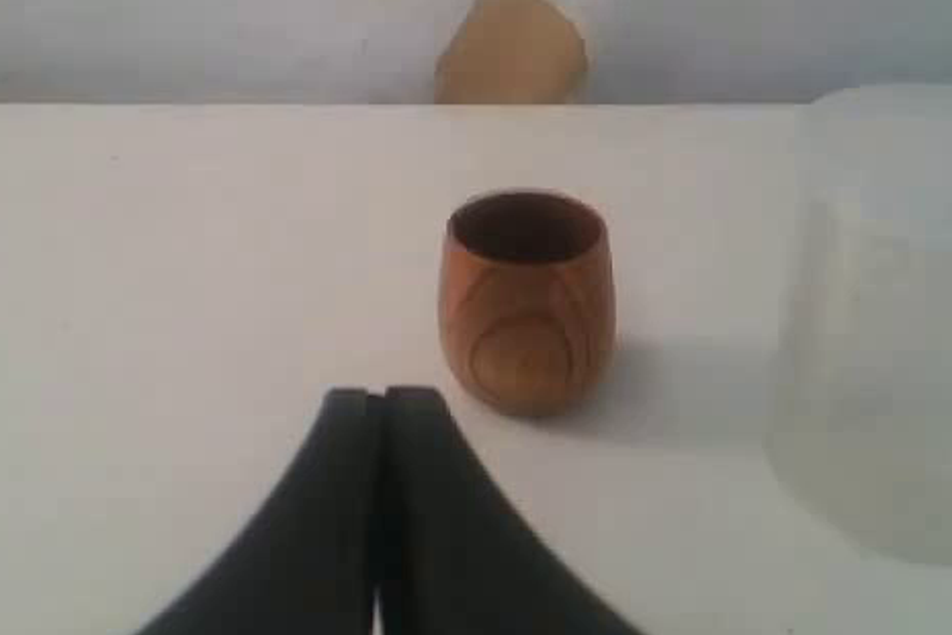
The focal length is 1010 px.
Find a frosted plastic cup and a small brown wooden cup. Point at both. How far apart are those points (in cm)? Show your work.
Frosted plastic cup: pixel (897, 402), depth ≈ 33.6 cm
Small brown wooden cup: pixel (525, 310), depth ≈ 39.9 cm
Gap across the image ≈ 11.5 cm
Depth gap = 39.9 − 33.6 = 6.3 cm
Distance = √(gap across the image² + depth gap²) = √(11.5² + 6.3²) = 13.1 cm
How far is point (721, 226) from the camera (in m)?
0.576
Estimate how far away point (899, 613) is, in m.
0.330
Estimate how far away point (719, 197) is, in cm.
61.0
